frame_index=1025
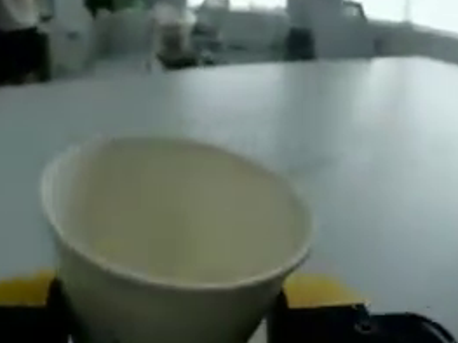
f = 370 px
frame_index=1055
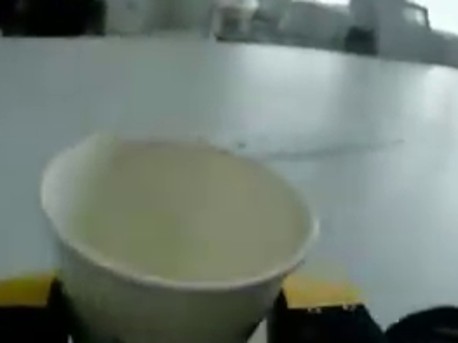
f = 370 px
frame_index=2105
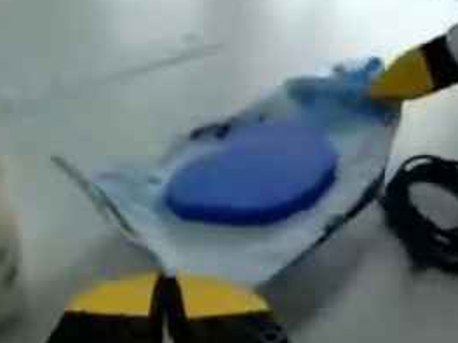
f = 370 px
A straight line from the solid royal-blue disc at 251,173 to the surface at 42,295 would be 5.0 in long.
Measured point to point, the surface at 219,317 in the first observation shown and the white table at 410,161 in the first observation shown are 18.5 in apart.
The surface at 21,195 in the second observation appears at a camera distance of 8.2 in.
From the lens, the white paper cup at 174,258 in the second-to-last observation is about 4.9 in away.
